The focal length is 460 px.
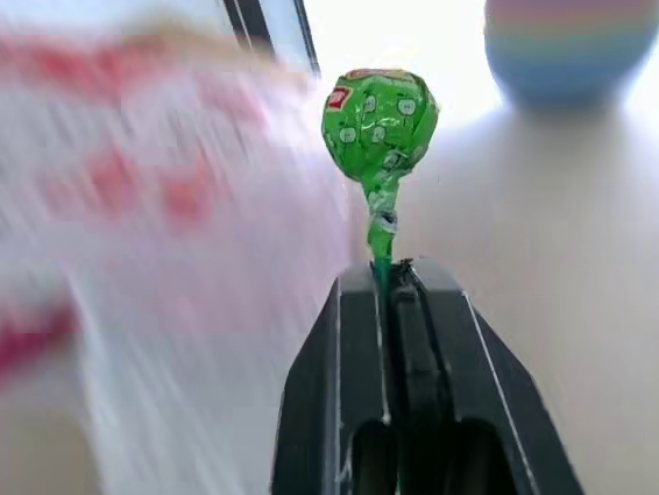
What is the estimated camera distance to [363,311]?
0.233ft

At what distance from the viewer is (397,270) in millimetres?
90

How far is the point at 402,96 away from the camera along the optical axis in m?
0.11

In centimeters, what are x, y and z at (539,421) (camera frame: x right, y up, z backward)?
(2.7, -2.2, -5.8)

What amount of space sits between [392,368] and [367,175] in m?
0.06

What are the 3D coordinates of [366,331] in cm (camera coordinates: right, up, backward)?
(0.5, -1.2, -6.7)

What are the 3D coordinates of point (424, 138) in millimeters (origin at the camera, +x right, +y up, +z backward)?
(22, 26, -106)

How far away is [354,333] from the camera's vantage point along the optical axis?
0.219 feet

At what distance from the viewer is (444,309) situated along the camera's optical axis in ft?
0.23

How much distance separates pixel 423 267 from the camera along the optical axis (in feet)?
0.29

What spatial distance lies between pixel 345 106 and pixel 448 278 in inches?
1.99

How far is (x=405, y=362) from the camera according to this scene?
62 mm

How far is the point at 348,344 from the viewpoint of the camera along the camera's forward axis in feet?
0.21

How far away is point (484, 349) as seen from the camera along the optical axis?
0.07 m

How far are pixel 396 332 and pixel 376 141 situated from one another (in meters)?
0.05
